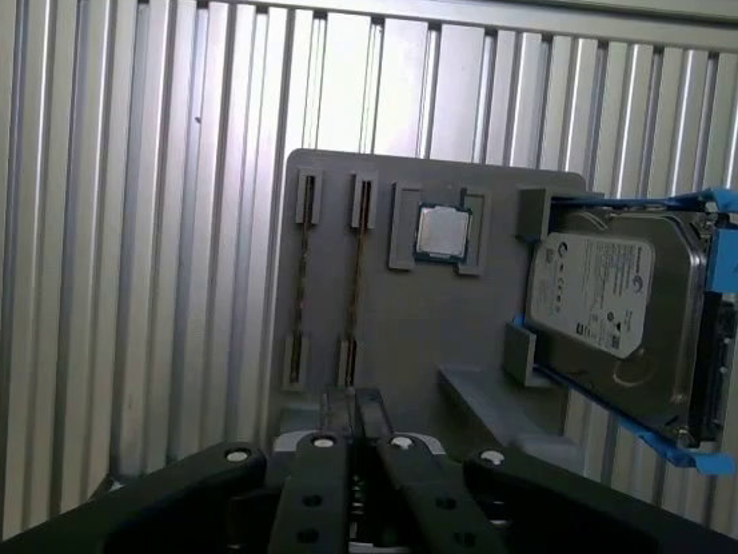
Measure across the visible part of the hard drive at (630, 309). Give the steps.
True size ≈ 9.8 cm
Edge pixels: (624, 412), (637, 210)
Apparent size = √((637 − 624)² + (412 − 210)²) = 202 px
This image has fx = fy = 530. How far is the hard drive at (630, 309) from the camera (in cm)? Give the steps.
Depth = focal length × true size ÷ apparent size = 530 × 9.8 ÷ 202 = 25.7 cm
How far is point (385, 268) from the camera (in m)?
0.359
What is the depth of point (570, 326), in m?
0.303
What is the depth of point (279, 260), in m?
0.359
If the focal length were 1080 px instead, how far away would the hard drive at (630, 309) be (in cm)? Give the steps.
Depth = focal length × true size ÷ apparent size = 1080 × 9.8 ÷ 202 = 52.4 cm
